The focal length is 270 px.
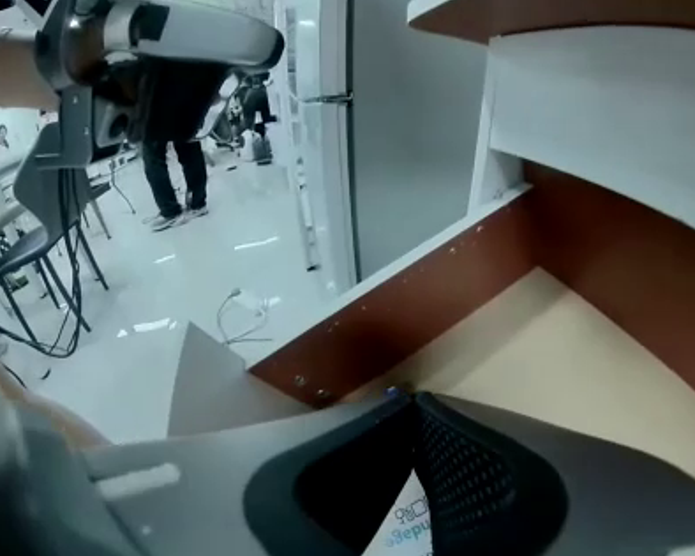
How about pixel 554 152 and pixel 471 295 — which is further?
pixel 471 295

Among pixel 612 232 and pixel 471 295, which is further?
pixel 471 295

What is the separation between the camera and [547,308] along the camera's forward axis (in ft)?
0.666

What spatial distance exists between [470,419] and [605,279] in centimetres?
18.5

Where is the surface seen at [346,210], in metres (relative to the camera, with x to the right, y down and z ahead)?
(-0.005, -0.147, 0.582)

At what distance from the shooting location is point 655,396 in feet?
0.342

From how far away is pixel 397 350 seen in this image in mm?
251

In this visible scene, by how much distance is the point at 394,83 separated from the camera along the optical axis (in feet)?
1.439

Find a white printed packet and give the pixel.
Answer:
(403,532)

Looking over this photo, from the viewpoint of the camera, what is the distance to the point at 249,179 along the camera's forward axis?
2.952m

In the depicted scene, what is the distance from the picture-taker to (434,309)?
23.0 cm

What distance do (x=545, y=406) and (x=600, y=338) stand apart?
76 mm

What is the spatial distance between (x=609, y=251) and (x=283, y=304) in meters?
1.197

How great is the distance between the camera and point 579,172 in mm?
98

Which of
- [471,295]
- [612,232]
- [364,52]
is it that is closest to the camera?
[612,232]

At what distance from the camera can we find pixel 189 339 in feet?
0.576

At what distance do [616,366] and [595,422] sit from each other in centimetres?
5.0

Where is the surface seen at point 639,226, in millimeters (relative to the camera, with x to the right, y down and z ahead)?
(183, -32, 104)
